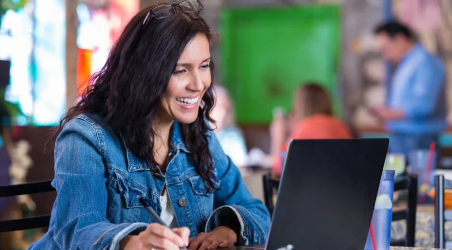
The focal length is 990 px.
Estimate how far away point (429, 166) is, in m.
3.085
